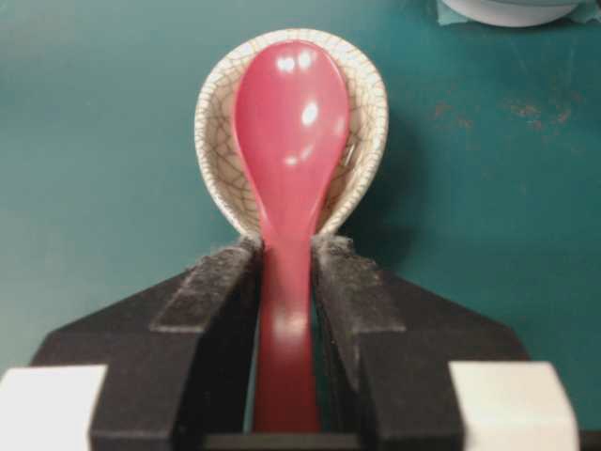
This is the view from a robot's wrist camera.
lens-to-pixel (23,90) distance: 0.25 metres
camera depth of pixel (63,221): 0.21 metres
distance from camera to pixel (442,87): 0.23 metres
pixel (377,72) observed depth: 0.20 metres
pixel (34,170) or pixel (595,395) in front: pixel (595,395)
